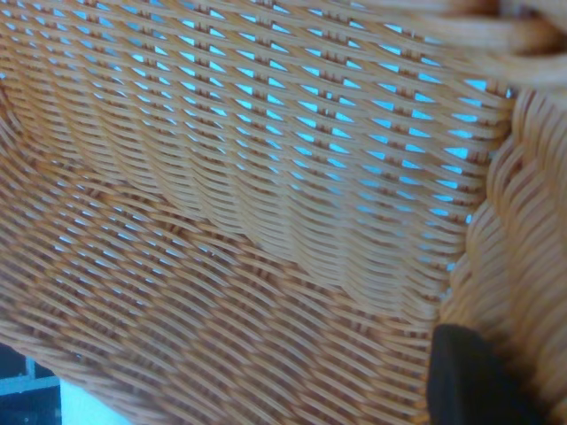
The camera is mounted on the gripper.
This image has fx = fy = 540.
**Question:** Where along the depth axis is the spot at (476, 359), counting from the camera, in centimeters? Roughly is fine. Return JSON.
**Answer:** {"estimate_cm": 10}

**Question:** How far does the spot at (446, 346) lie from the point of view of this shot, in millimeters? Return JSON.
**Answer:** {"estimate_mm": 112}

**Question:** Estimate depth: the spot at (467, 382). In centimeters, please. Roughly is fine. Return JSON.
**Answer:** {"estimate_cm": 10}

